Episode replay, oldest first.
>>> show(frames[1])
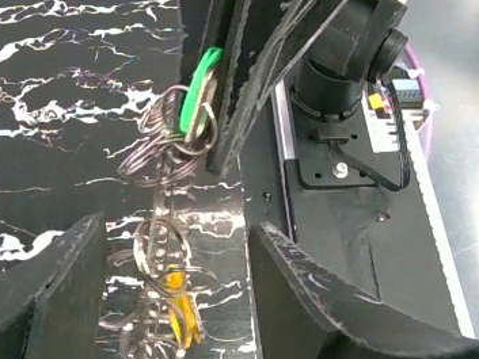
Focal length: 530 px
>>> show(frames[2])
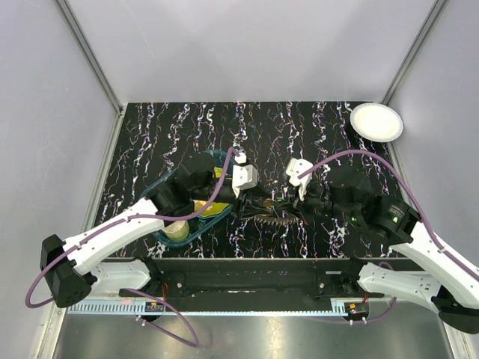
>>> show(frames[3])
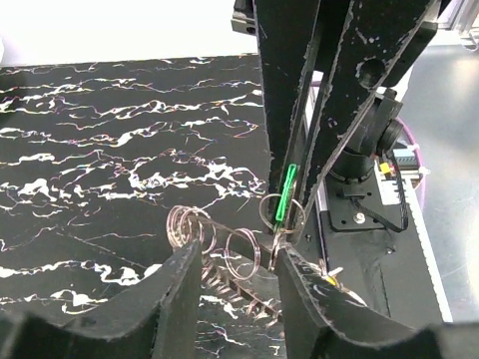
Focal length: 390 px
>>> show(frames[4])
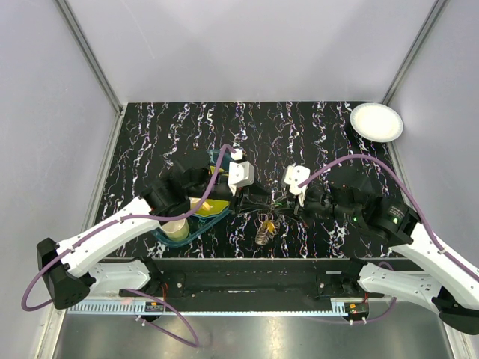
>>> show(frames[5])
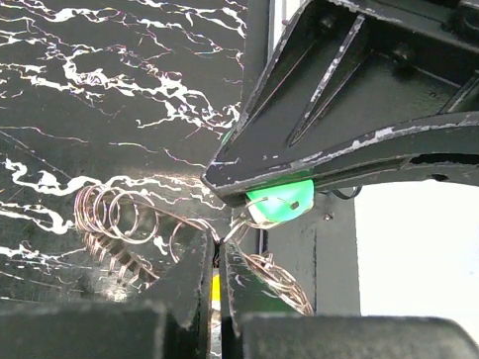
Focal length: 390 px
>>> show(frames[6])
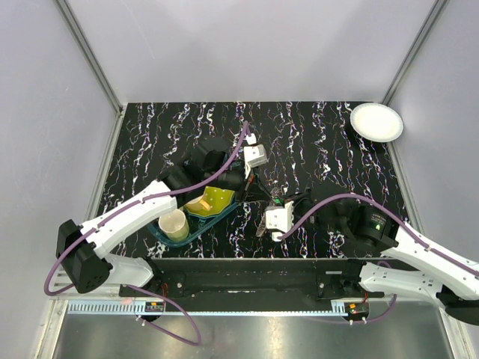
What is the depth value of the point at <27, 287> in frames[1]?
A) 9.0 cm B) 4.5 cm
A) 9.0 cm
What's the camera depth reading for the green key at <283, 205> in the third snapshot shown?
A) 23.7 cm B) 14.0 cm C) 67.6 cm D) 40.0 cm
B) 14.0 cm
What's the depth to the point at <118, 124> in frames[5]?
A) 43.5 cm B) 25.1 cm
A) 43.5 cm
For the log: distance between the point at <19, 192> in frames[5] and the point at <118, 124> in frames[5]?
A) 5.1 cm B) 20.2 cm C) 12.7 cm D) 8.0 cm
C) 12.7 cm
